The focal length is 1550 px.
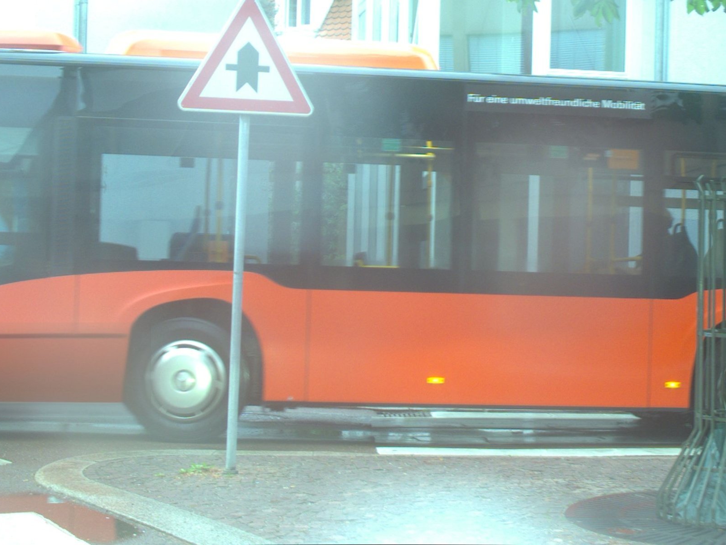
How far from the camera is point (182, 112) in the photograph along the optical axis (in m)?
9.57

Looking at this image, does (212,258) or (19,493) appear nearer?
(19,493)

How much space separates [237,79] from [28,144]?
2396 millimetres

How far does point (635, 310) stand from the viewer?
470 inches

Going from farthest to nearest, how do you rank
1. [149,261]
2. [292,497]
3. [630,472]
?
[149,261] > [630,472] > [292,497]

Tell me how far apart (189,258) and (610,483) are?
3633 millimetres

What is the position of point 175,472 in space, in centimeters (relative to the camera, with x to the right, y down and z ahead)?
(-119, 127, 994)

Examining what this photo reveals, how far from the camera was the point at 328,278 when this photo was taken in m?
11.6

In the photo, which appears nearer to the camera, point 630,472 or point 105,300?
point 630,472

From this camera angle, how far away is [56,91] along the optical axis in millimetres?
9510

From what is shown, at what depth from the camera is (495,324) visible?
11802 millimetres

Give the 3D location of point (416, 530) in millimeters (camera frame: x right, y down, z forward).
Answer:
(277, 1325, 8060)

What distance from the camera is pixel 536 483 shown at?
9.56 m

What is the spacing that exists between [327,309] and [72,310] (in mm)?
1871

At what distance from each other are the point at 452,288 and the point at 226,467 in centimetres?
252

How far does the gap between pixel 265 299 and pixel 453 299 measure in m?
1.42

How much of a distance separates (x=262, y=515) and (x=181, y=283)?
2.81 m

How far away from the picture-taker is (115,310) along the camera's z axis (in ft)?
37.4

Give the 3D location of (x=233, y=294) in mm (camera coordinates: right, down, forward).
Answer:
(-961, 162, 11541)

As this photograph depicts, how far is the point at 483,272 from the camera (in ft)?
38.7

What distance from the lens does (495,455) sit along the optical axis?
11438 mm

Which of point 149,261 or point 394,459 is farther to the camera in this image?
point 149,261

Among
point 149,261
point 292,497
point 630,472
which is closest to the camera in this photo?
point 292,497
